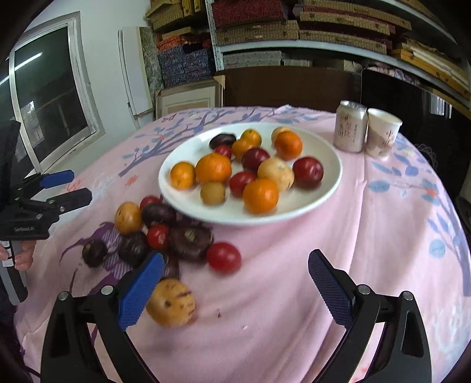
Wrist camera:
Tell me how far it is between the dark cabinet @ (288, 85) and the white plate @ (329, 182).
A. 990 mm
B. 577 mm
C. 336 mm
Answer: A
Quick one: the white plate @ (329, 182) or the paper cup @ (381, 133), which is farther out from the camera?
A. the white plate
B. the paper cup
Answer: B
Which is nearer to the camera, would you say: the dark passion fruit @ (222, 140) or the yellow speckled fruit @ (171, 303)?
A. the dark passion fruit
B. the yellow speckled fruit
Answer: B
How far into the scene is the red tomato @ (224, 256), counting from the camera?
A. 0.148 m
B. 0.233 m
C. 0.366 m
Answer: A
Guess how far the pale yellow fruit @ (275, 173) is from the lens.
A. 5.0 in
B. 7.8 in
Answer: B
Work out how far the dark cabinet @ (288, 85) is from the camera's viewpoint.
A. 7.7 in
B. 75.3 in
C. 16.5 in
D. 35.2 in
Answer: D
